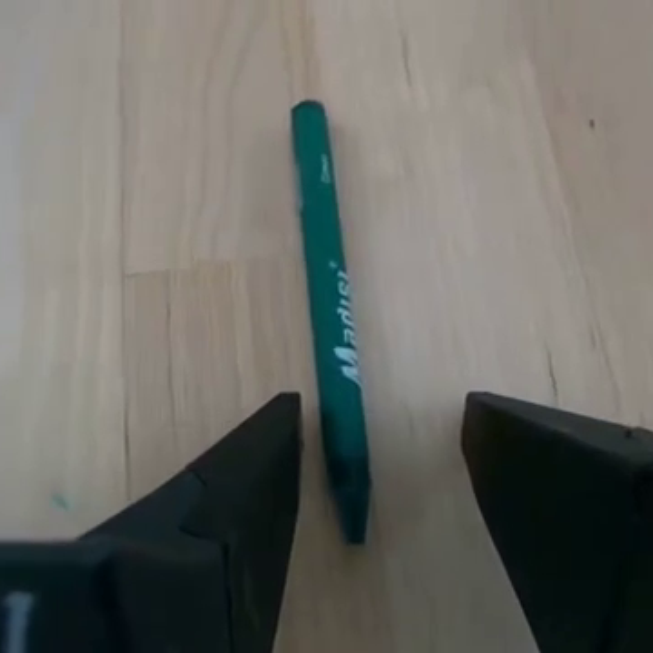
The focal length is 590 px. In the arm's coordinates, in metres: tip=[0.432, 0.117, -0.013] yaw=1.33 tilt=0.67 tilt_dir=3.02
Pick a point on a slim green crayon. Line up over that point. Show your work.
Slim green crayon: pixel (331, 309)
Going straight down, the gripper lands at: (392, 427)
Gap right in the image ~ -0.012 m
Gap up in the image ~ 0.022 m
Image right, in the arm's axes = (cos(yaw), sin(yaw)) = (cos(1.33), sin(1.33)) = (0.238, 0.971)
Image up, in the arm's axes = (-sin(yaw), cos(yaw)) = (-0.971, 0.238)
Move = gap right * image right + gap up * image up = -0.012 * (0.238, 0.971) + 0.022 * (-0.971, 0.238) = (-0.024, -0.006) m
Target = tip + move = (0.432, 0.117) + (-0.024, -0.006) = (0.408, 0.111) m
Length of the move = sqrt((-0.024)**2 + (-0.006)**2) = 0.025 m
Lined up already (within 0.02 m)? 0.025 >= 0.02, so no
